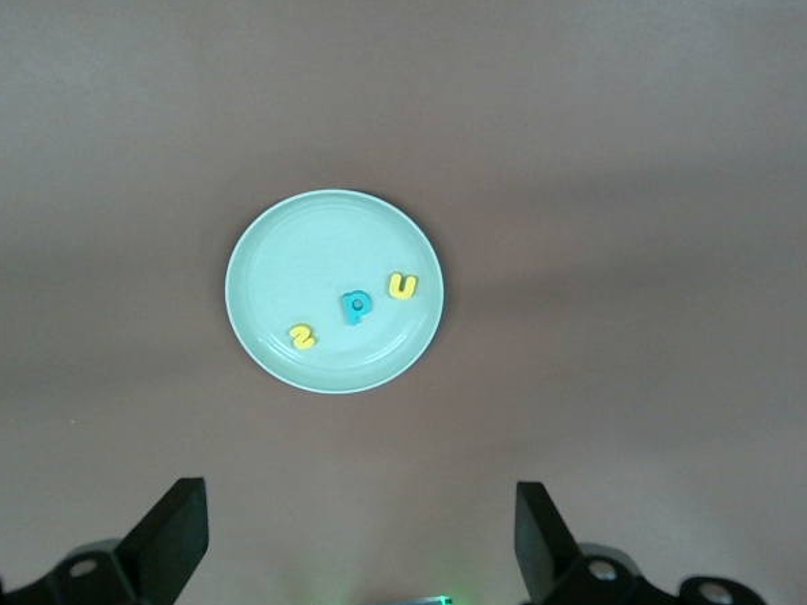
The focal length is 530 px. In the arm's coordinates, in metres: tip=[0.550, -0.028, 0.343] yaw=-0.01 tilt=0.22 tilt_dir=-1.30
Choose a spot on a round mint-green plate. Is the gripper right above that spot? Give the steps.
Round mint-green plate: at (323, 314)
Spot straight below the gripper: (361, 247)
Error right in the image ≈ -0.039 m
Error up in the image ≈ -0.064 m
Image right, in the arm's axes = (cos(yaw), sin(yaw)) = (cos(-0.01), sin(-0.01)) = (1.000, -0.010)
Image up, in the arm's axes = (-sin(yaw), cos(yaw)) = (0.010, 1.000)
Move = error right × image right + error up × image up = -0.039 × (1.000, -0.010) + (-0.064) × (0.010, 1.000) = (-0.040, -0.064) m
Goal = tip + move = (0.550, -0.028) + (-0.040, -0.064) = (0.510, -0.092) m
Distance to move = √((-0.040)² + (-0.064)²) = 0.075 m
Lined up (within 0.02 m)? 0.075 ≥ 0.02, so no
